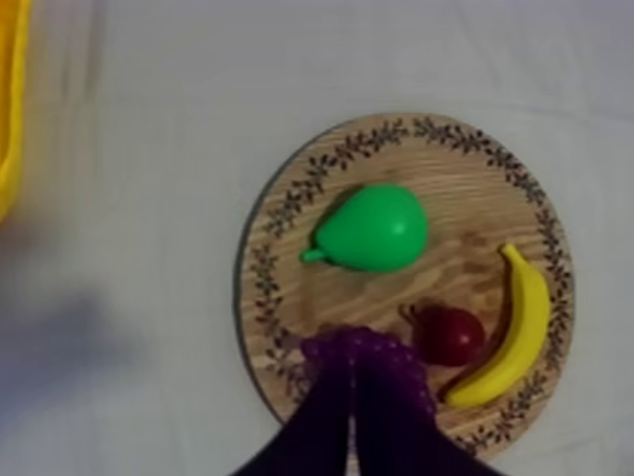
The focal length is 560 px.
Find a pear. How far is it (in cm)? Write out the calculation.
Position in the image: (373, 227)
Endpoints: (317, 227), (427, 227)
Apparent size = 427 - 317 = 110 px
Real size: about 8.7 cm
Distance = focal length * real size / apparent size = 560 * 8.7 / 110 = 44.3 cm
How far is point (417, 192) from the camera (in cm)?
49.4
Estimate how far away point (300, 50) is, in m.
0.479
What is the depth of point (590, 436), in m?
0.531
